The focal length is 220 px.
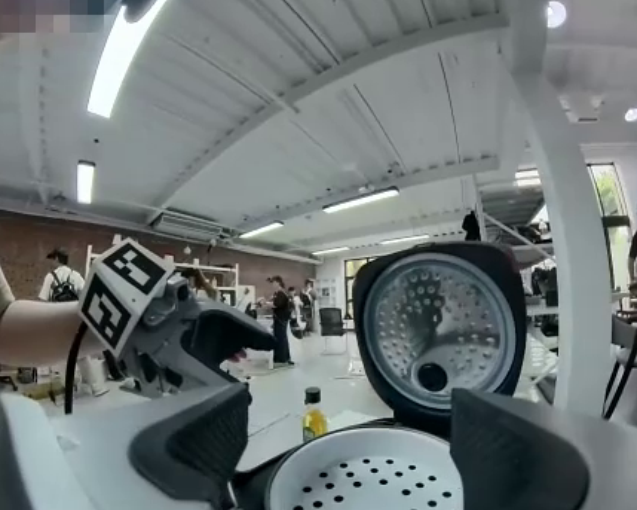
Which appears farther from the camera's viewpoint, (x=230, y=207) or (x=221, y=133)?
(x=230, y=207)

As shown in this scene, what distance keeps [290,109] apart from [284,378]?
329.4 centimetres

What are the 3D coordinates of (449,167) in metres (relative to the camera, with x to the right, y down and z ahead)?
(1.702, -1.216, 2.608)

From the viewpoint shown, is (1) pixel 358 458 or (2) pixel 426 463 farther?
(1) pixel 358 458

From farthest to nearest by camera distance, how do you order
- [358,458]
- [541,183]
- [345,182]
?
[345,182] → [541,183] → [358,458]

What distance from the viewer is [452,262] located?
25.2cm

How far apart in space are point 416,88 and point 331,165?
148.3cm

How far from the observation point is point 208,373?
0.557 feet

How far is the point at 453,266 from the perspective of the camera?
252 millimetres

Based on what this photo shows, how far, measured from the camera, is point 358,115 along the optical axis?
6.579 ft

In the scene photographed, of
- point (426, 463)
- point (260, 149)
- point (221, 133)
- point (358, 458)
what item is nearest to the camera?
point (426, 463)

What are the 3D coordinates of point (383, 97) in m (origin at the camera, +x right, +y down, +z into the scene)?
(0.541, -1.430, 1.758)

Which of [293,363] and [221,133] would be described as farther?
[293,363]

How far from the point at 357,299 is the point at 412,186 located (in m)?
3.020

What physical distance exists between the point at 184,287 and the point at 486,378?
1.235 feet

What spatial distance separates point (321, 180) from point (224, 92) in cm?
182.4

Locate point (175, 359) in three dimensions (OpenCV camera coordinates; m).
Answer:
(-0.127, 0.086, 0.168)

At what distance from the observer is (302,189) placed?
357.0 centimetres

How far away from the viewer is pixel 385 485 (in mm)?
187

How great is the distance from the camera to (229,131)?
7.277 feet

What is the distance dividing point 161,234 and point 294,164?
3.147 metres

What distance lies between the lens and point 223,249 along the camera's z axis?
5179 millimetres

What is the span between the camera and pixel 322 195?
3767mm
